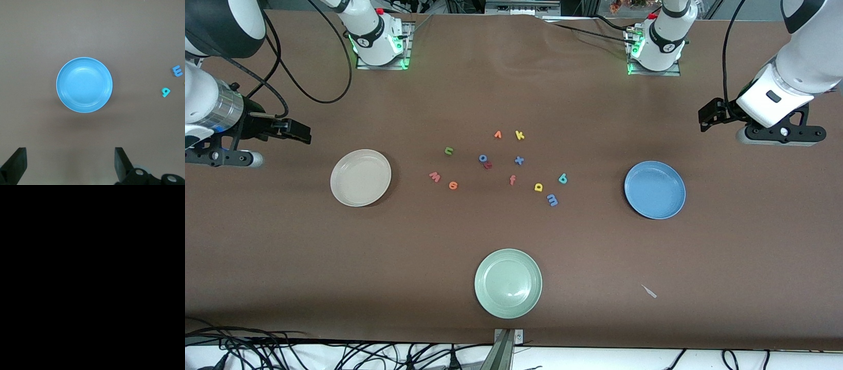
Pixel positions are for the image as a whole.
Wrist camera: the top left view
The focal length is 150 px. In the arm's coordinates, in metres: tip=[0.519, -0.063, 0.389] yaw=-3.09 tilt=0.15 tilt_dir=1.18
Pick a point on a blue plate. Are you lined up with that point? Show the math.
Blue plate: at (85, 85)
Spot straight below the gripper: (84, 87)
Offset right in the image ≈ 0.002 m
Offset up in the image ≈ 0.008 m
Image right, in the arm's axes = (cos(yaw), sin(yaw)) = (cos(-3.09), sin(-3.09)) = (-0.999, -0.052)
Image up, in the arm's axes = (-sin(yaw), cos(yaw)) = (0.052, -0.999)
Move = offset right × image right + offset up × image up = 0.002 × (-0.999, -0.052) + 0.008 × (0.052, -0.999) = (-0.002, -0.008) m
New position = tip + move = (0.519, -0.063) + (-0.002, -0.008) = (0.517, -0.071) m
Distance to move = √((-0.002)² + (-0.008)²) = 0.008 m
Lined up (within 0.02 m)? 0.008 < 0.02, so yes
